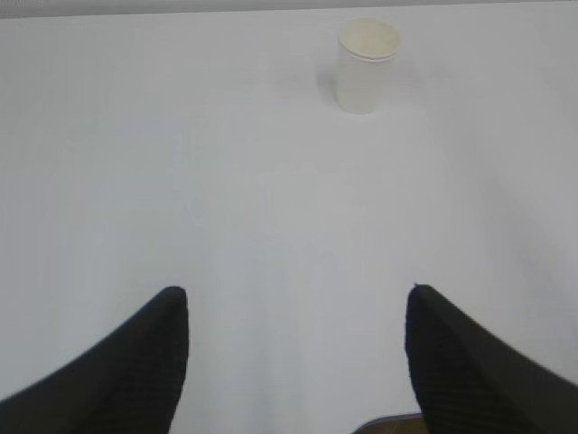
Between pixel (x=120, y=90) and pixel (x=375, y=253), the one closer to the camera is pixel (x=375, y=253).
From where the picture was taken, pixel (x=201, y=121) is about 52.1 centimetres away.
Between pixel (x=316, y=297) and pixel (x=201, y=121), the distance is 25.5 centimetres.
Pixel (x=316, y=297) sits 38.8 centimetres from the camera.
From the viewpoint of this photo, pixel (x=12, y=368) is 34.4 centimetres away.
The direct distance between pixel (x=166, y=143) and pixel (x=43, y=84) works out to 19.2 centimetres.
